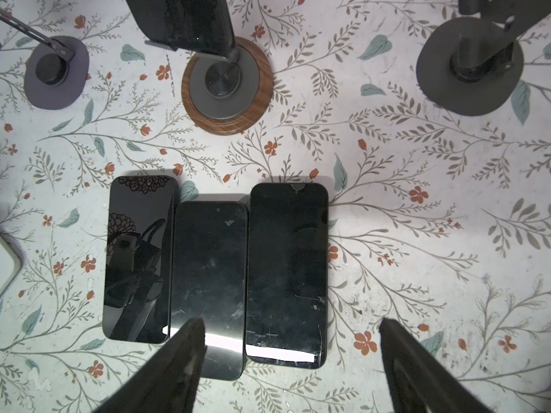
Depth of the point at (73, 193) from the viewer? Roughly is fine. Reply in plain English.
Roughly 263 mm from the viewpoint.
Depth reading at the point at (352, 207)? Roughly is fine. Reply in plain English.
About 202 mm.
Which is the closer of the two, the point at (167, 313) or the point at (110, 147)? Reply in plain English.
The point at (167, 313) is nearer.
camera-to-point at (72, 350) minus camera-to-point at (520, 127)? Roughly is fine. Reply in plain English.
Around 74 mm, I think.
